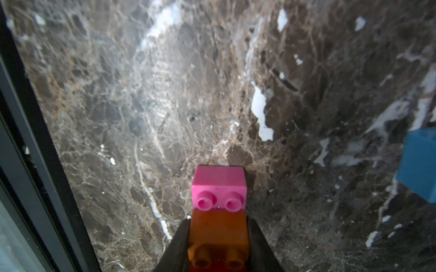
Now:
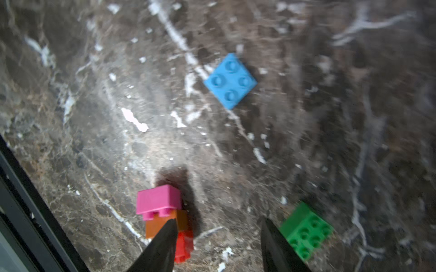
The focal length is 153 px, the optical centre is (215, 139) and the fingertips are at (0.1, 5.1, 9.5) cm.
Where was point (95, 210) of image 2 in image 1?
[129, 191]
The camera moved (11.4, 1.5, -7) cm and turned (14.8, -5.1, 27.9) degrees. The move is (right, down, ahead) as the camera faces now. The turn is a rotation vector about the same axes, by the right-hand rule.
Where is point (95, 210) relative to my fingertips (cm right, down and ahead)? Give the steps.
Same point in image 1: (129, 191)
Lens distortion: small
Corrected for the turn = (129, 191) rotated by (-14.8, 5.1, -27.9) degrees = (181, 274)
Shift in x = 181 - 95 = 86 px
Pixels from centre = 181 - 215 = -34 px
Depth = (focal length · move right - pixels from centre · move ahead) / shift = (153 · 11.4 - (-34) · (-7)) / 86 = (1744.2 - 238) / 86 = 1506.2 / 86 = 17.5 cm
Right of the camera ≈ -13.8 cm
Down from the camera ≈ 7.5 cm
From the fingertips = (right, down, depth) - fingertips = (-13.8, 7.5, 17.5) - (0.1, 5.1, 9.5) = (-13.9, 2.4, 8.0) cm
Between the fingers? no
